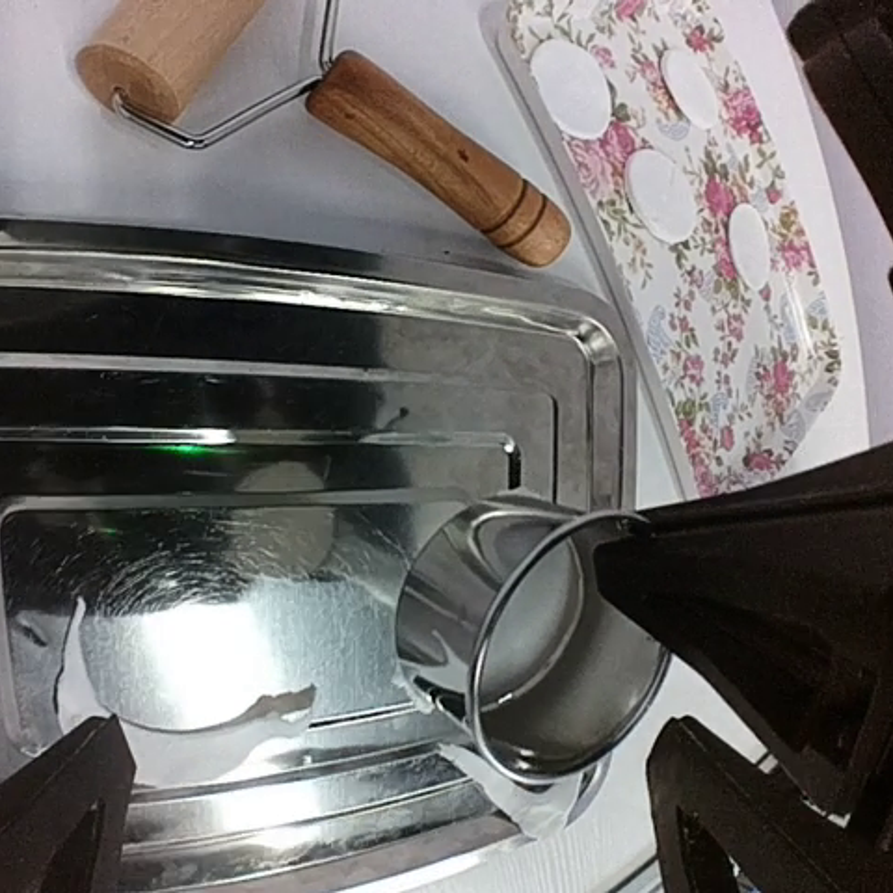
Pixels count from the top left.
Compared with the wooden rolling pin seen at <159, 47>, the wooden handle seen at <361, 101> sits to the right in the photo.
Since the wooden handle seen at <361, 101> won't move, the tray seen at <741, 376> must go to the left in the image to meet it.
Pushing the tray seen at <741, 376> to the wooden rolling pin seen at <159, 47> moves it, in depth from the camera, closer
